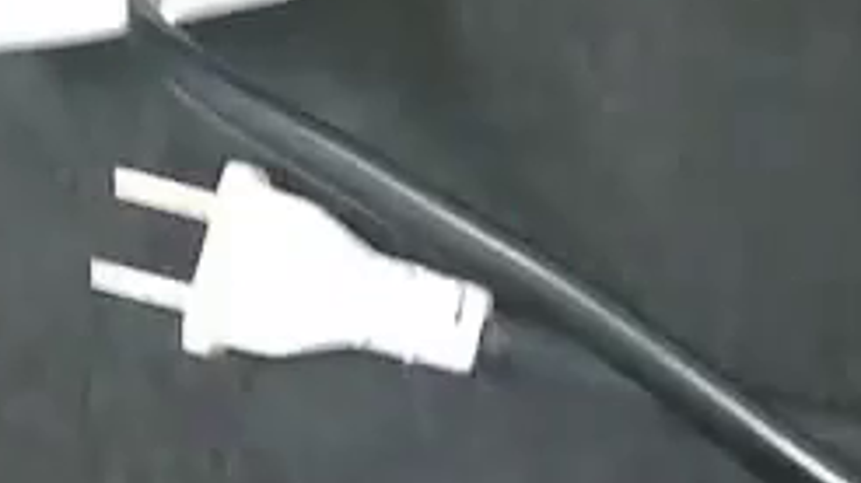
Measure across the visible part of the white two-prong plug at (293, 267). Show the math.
Actual span ≈ 2.1 cm
Edges: (287, 358), (298, 197)
Apparent span = √((298 − 287)² + (358 − 197)²) = 161 px
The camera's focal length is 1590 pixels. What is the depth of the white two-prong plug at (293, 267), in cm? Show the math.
Distance from the camera = focal length × actual span / apparent span = 1590 × 2.1 / 161 = 20.7 cm
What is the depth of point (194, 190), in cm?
21.7
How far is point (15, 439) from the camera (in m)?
0.227
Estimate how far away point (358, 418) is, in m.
0.221
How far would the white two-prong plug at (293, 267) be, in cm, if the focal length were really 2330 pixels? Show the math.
Distance from the camera = focal length × actual span / apparent span = 2330 × 2.1 / 161 = 30.4 cm
